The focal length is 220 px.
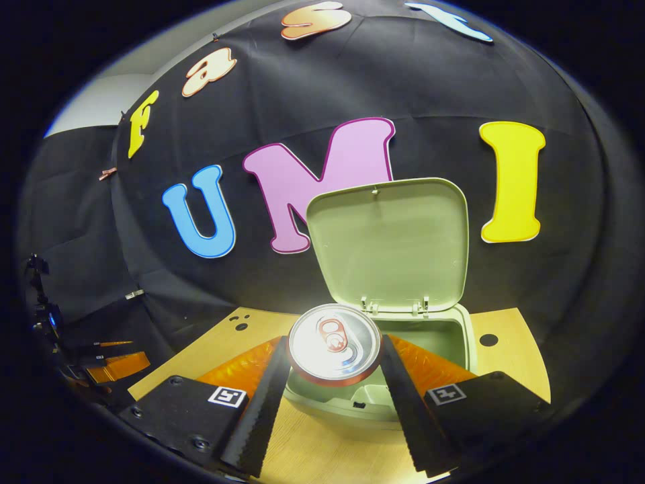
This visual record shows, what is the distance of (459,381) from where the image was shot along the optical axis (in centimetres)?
6.2

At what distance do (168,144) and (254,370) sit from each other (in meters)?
0.77

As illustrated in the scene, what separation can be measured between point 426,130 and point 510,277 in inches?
17.02

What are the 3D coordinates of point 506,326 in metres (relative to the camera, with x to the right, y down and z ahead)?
(0.505, 0.260, 0.385)

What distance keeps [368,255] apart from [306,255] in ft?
0.99

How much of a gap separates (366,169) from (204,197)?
455 millimetres

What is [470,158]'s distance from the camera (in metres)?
0.30

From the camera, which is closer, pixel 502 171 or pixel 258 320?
pixel 502 171

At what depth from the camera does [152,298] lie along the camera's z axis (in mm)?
766

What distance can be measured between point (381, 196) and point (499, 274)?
424 millimetres

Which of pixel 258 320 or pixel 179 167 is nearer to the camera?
pixel 179 167

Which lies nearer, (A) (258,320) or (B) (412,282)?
(B) (412,282)

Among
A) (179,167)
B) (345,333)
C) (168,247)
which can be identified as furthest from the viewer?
(168,247)

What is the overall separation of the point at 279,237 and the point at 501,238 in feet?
1.71

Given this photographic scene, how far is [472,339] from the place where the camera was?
0.16 metres

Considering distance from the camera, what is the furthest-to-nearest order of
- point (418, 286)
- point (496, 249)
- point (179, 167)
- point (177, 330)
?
point (177, 330), point (179, 167), point (496, 249), point (418, 286)

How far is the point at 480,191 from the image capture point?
0.32 meters

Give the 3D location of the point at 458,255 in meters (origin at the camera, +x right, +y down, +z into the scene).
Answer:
(0.148, 0.015, 0.202)

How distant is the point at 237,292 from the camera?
77.0 cm

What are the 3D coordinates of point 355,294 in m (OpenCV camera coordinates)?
(0.045, 0.083, 0.291)

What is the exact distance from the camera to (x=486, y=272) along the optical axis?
0.40 metres

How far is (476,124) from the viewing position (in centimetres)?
25.5

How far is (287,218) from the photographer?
49.6 cm
